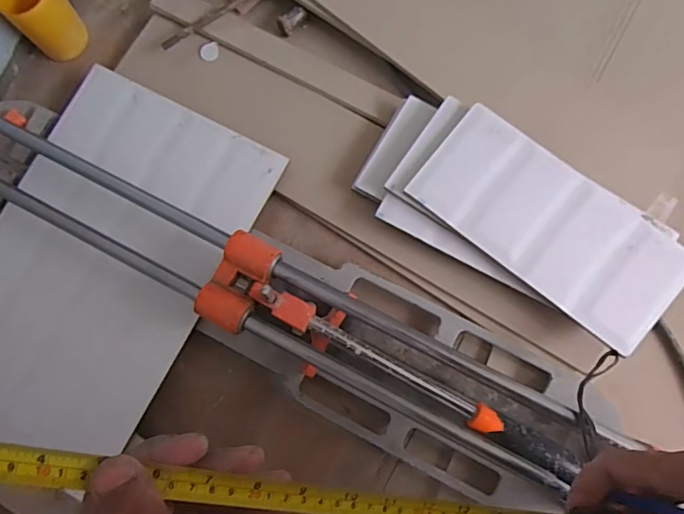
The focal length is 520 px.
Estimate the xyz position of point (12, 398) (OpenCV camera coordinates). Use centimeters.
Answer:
(-33.4, 14.3, 49.4)

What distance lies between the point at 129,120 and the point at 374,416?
396mm

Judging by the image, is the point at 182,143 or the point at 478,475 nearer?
the point at 478,475

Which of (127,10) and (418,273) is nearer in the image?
(418,273)

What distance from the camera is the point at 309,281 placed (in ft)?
1.535

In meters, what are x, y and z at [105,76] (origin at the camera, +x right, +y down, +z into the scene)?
(-0.261, -0.195, 0.580)

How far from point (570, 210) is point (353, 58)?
28.7 cm

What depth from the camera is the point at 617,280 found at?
47.2 centimetres

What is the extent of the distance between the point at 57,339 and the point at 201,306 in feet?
0.601

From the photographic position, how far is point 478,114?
0.519m

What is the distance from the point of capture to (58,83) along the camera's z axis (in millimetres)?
611

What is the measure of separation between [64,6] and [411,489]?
2.061 feet

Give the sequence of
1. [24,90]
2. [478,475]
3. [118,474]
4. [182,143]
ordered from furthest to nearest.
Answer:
[24,90]
[182,143]
[478,475]
[118,474]

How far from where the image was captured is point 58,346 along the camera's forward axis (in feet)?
1.666

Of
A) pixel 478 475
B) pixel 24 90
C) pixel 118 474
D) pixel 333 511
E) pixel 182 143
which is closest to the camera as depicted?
pixel 118 474

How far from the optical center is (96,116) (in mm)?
550

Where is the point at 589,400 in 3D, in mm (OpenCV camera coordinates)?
(232, 136, 491)

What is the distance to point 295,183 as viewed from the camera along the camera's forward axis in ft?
1.795

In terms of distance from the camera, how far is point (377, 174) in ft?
1.730

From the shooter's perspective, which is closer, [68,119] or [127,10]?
[68,119]

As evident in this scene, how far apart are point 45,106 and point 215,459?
526 millimetres

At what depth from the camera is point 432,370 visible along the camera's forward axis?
19.31 inches

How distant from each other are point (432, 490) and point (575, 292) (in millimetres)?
230
